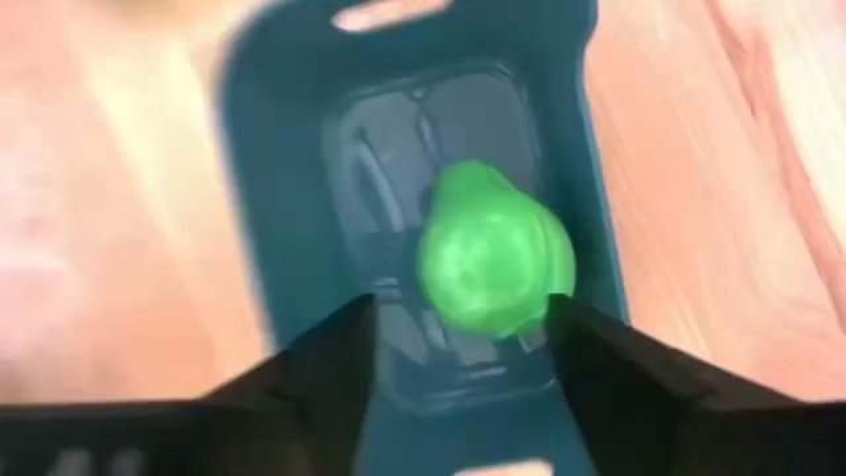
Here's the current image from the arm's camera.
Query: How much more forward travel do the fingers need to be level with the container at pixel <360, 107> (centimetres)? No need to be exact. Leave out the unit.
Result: 7
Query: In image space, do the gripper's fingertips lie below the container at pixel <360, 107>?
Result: Yes
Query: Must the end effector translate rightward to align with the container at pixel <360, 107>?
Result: No
